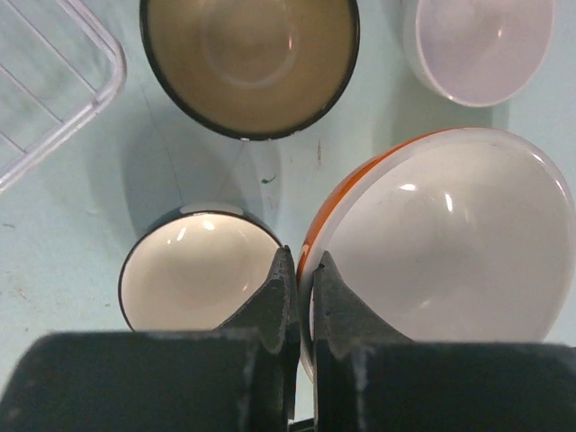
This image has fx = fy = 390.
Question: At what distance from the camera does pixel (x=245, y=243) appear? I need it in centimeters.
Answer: 31 centimeters.

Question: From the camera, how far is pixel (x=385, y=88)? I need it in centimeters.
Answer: 31 centimeters.

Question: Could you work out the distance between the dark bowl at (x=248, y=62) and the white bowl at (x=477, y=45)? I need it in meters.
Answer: 0.19 meters.

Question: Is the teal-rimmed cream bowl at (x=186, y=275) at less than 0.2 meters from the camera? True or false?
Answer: False.

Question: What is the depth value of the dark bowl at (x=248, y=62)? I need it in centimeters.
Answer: 28 centimeters.

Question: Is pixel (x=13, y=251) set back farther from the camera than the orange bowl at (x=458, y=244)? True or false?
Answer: True.

